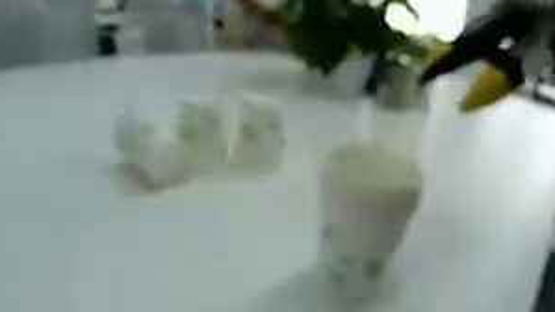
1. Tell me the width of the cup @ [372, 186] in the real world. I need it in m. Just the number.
0.059
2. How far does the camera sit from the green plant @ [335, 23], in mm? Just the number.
830
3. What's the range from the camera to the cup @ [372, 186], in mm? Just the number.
247
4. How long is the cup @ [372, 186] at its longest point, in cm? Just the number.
11.4
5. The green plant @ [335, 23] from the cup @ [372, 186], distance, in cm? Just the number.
67.6
